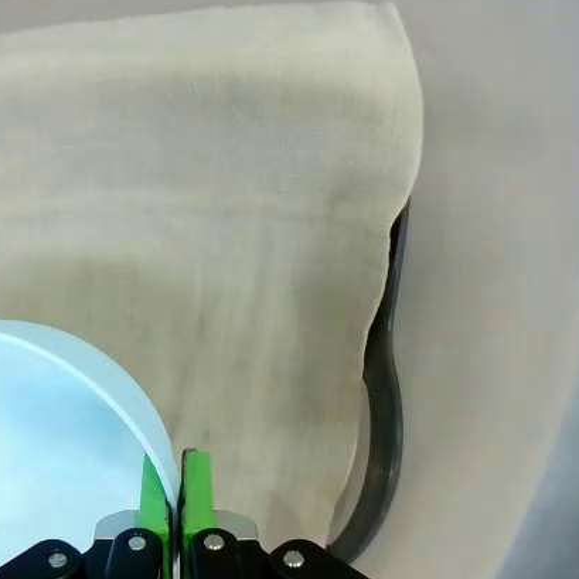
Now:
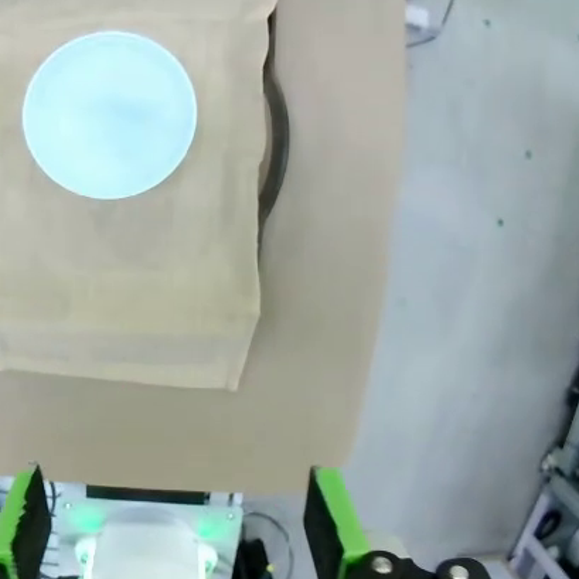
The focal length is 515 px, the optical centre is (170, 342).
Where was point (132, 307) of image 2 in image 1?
out of view
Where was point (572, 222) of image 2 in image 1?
out of view
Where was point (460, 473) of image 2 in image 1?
[520, 553]
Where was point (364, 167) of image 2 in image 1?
[501, 462]
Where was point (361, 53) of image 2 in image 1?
[540, 266]
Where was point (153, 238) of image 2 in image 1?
hidden
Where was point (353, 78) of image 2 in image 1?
[518, 316]
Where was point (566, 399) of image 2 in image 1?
out of view
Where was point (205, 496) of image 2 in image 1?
out of view
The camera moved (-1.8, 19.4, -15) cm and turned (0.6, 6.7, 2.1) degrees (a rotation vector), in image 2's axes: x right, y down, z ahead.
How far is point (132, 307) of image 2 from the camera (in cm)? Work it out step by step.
Match in image 1: out of view, so can't triangulate
Depth: about 39.9 cm
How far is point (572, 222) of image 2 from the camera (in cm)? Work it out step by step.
Match in image 1: out of view, so can't triangulate
Depth: about 124.5 cm
